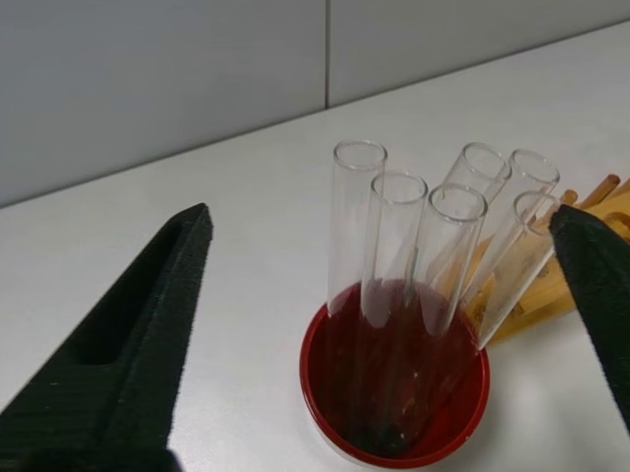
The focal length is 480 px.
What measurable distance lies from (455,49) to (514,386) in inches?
10.45

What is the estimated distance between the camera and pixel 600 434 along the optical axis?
27.1 cm

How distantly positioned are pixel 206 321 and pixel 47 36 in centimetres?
18.2

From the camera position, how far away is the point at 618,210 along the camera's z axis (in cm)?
23.9

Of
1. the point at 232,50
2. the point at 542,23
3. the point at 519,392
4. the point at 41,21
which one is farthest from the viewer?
the point at 542,23

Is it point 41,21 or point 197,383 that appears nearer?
point 41,21

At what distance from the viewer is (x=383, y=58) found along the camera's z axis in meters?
0.365

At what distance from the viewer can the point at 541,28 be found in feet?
1.324

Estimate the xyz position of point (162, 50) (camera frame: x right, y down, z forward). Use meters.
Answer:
(-0.091, -0.111, 0.290)

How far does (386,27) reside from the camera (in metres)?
0.338

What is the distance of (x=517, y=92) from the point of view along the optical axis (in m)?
0.394

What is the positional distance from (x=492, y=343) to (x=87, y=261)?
27.1cm

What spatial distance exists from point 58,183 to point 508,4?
364mm

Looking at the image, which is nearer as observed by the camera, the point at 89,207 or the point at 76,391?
the point at 76,391

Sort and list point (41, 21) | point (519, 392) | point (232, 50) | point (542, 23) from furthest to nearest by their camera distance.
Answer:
point (542, 23), point (232, 50), point (519, 392), point (41, 21)

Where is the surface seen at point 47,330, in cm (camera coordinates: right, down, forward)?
(-16.7, 5.9, 30.8)

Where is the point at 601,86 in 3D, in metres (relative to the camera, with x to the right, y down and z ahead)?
(0.248, -0.130, 0.397)

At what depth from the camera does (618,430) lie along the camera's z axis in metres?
0.271

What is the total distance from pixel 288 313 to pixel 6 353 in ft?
0.568

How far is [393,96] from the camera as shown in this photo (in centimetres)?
39.2

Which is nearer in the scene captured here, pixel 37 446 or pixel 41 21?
pixel 37 446

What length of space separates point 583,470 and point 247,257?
0.241m

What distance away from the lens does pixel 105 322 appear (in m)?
0.086
